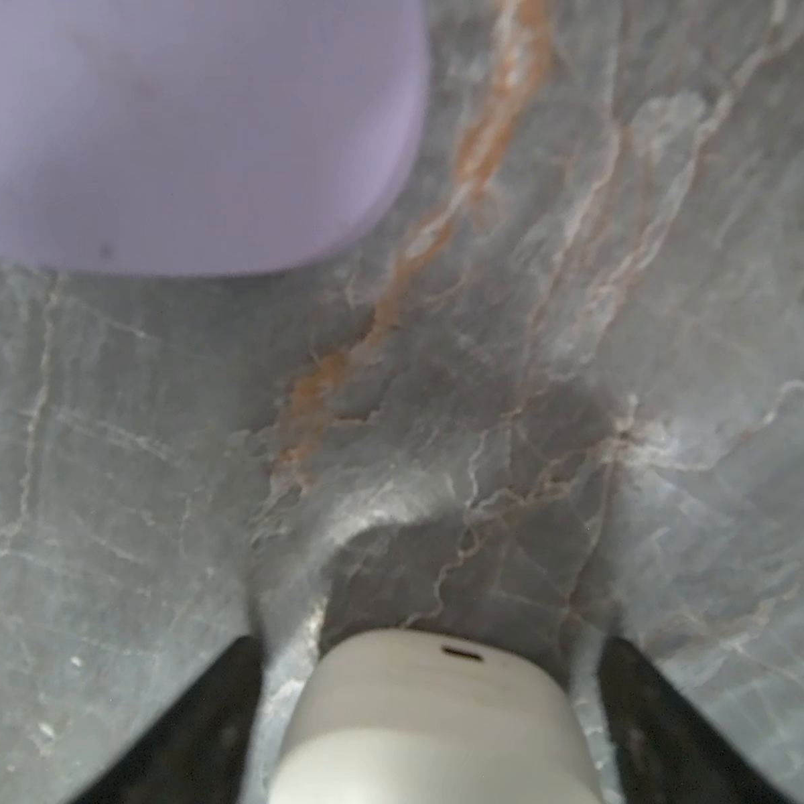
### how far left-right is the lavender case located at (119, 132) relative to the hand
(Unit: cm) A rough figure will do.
Left: 3 cm

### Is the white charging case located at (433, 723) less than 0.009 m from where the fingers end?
Nope

